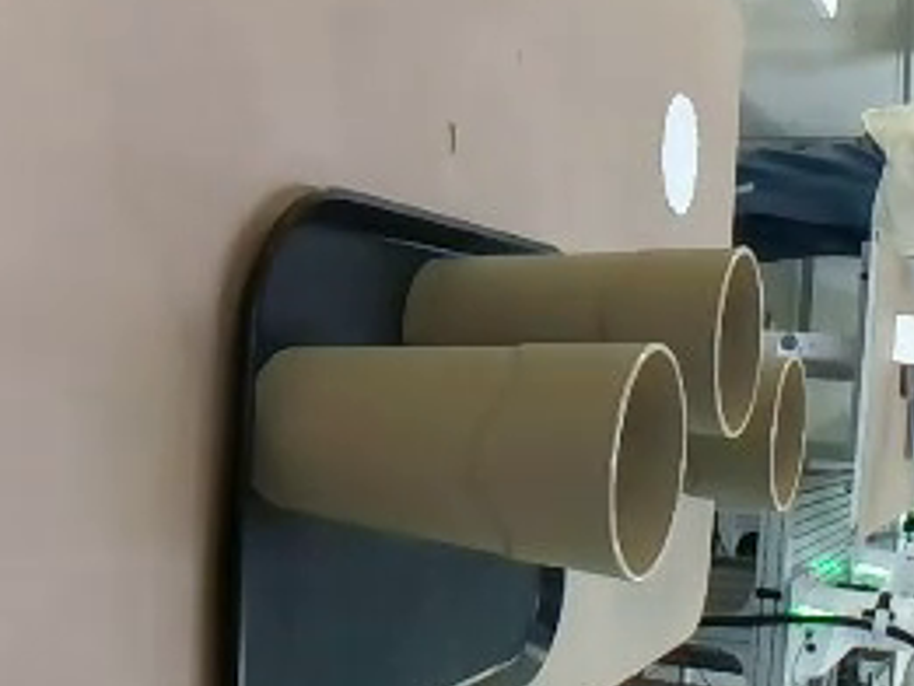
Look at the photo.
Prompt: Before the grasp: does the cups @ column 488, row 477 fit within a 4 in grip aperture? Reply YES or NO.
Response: YES.

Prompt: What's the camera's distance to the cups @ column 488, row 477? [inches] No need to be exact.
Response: 17 in.

